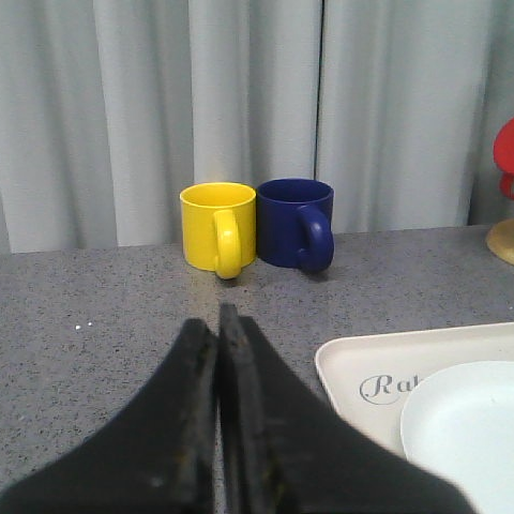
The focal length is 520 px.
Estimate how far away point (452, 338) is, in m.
0.457
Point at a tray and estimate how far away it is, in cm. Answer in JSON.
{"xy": [368, 374], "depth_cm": 42.5}
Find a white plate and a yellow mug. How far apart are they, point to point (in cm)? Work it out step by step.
White plate: at (480, 420), depth: about 37.5 cm
Yellow mug: at (218, 209), depth: about 56.9 cm
Difference across the image: about 24.2 cm
Depth difference = 56.9 - 37.5 = 19.4 cm
Distance = sqrt(difference across the image^2 + depth difference^2) = sqrt(24.2^2 + 19.4^2) = 31.0 cm
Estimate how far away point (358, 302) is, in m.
0.529
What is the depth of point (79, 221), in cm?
69.2
